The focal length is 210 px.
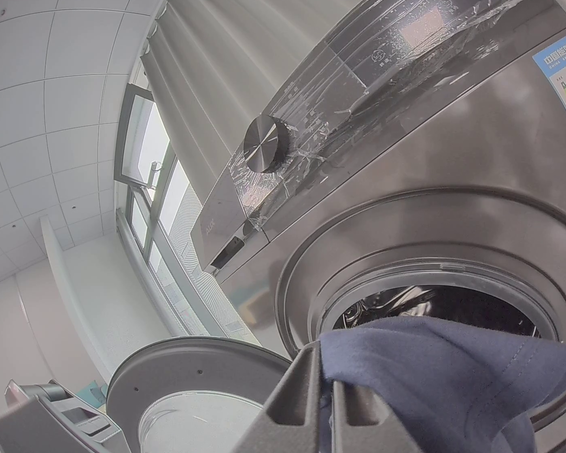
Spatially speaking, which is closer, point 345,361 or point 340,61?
point 345,361

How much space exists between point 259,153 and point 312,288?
175mm

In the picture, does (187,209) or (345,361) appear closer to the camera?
(345,361)

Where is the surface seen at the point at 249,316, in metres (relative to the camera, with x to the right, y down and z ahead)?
(-0.068, 0.170, 0.383)

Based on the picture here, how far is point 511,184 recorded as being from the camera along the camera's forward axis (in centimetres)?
9.4

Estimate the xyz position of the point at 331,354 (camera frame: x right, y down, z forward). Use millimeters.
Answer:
(18, 52, 75)

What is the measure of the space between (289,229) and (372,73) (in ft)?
0.57

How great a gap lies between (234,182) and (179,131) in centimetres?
129.6

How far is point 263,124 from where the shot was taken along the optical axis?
205 millimetres

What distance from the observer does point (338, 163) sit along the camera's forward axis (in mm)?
176

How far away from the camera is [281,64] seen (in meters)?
0.74

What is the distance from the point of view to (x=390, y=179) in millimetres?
155

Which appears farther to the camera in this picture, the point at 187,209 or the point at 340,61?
the point at 187,209

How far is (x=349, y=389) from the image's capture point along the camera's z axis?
60 millimetres

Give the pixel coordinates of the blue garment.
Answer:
[449,393]

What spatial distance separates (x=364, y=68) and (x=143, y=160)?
301.0cm

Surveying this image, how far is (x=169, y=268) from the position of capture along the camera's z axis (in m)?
2.49

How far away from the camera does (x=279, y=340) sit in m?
0.35
